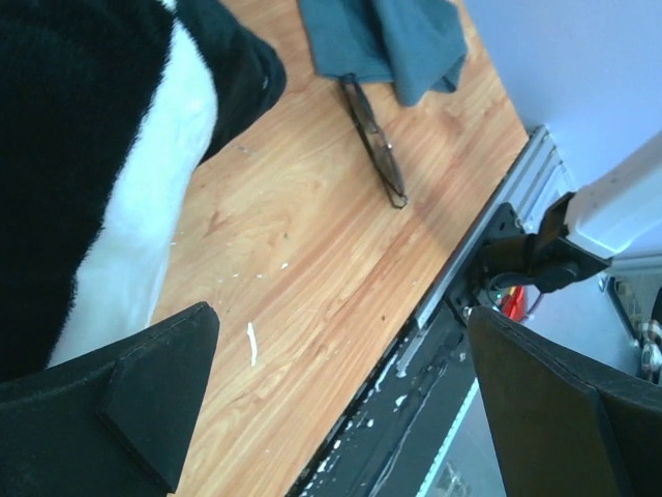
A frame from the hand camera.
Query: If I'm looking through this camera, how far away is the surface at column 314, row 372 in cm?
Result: 39.0 cm.
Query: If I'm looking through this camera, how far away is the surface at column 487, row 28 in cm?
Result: 68.2 cm.
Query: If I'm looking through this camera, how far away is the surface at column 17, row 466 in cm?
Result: 6.0 cm.
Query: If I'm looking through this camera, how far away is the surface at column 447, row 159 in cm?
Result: 55.0 cm.
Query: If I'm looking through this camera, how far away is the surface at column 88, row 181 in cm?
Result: 14.2 cm.
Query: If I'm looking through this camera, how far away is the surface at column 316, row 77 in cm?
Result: 43.6 cm.
